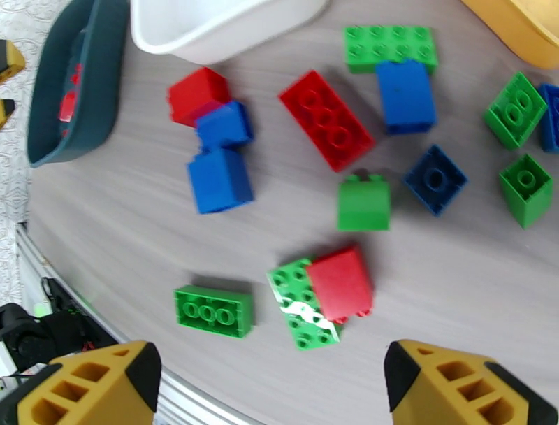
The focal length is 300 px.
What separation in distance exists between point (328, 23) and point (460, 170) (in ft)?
0.48

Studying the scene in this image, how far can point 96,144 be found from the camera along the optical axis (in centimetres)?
26.6

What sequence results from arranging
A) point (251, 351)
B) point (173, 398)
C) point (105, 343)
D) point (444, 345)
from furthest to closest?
point (105, 343)
point (173, 398)
point (251, 351)
point (444, 345)

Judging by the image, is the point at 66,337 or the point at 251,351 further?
the point at 66,337

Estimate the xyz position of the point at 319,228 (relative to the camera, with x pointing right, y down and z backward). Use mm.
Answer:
(28, 9, -202)

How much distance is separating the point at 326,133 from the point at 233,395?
245mm

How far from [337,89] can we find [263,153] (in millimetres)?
71

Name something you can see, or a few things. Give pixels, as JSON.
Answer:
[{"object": "yellow tray", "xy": [524, 21]}]

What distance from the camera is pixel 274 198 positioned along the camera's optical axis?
0.698ft

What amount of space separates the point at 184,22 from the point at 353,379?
1.152ft

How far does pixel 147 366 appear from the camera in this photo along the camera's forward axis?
0.08 meters

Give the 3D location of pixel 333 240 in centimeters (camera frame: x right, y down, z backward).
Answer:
(3.8, 1.7, -20.0)

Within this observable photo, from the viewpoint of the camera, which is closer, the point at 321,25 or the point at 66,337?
the point at 321,25

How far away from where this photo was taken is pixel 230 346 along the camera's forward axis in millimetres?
236

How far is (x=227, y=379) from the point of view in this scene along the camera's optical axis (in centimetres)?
24.1

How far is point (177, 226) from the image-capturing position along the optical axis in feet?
0.81

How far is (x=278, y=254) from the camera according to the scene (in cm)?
21.5

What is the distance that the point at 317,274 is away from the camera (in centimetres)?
17.4
